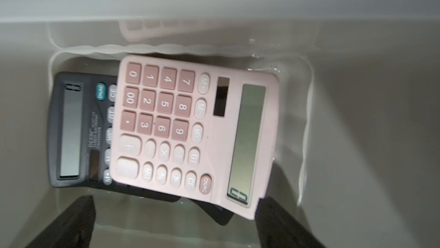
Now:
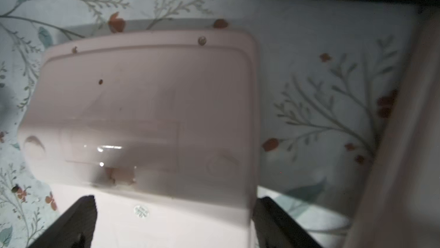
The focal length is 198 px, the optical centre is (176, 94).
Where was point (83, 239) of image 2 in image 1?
on the gripper
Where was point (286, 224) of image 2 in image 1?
on the gripper
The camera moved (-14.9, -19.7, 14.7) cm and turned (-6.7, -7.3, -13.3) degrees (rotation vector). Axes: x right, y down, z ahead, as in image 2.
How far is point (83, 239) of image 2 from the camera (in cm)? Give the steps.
Match in image 1: it moves with the camera, so can't triangulate
Estimated depth ≈ 8.4 cm
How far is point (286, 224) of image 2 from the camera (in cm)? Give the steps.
Match in image 1: it moves with the camera, so can't triangulate
Estimated depth ≈ 7.2 cm
